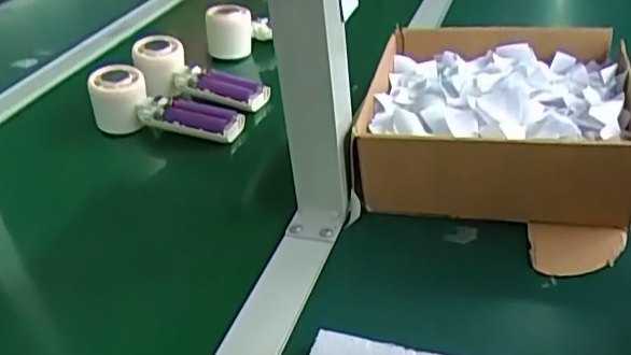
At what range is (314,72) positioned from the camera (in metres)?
0.419

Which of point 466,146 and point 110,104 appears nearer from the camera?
point 466,146

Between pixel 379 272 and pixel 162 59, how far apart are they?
0.377 metres

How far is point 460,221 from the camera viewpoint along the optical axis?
468 millimetres

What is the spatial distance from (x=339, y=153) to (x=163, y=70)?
1.008 ft

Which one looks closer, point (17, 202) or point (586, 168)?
point (586, 168)

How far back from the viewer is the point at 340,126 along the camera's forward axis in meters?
0.466

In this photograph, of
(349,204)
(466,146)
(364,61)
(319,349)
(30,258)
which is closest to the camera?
(319,349)

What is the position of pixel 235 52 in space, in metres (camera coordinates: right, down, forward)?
(-0.106, -0.165, 0.819)

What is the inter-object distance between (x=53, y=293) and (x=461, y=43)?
51.9 centimetres

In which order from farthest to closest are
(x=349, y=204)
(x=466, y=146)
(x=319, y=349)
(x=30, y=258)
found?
(x=30, y=258) → (x=349, y=204) → (x=466, y=146) → (x=319, y=349)

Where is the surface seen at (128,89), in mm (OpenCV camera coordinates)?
(-192, -90, 638)

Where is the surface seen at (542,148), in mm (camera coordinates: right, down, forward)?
(153, -19, 421)

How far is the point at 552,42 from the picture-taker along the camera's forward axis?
0.606 metres

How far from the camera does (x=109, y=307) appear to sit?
680mm

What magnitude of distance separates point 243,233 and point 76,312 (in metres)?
0.250

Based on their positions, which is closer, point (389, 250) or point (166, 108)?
point (389, 250)

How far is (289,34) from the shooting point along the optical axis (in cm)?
38.7

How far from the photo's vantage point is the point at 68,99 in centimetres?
63.8

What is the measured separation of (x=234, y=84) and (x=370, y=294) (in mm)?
311

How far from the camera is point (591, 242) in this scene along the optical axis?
1.419ft

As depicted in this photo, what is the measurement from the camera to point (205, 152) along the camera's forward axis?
62.0 cm

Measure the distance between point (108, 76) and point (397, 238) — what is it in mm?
359
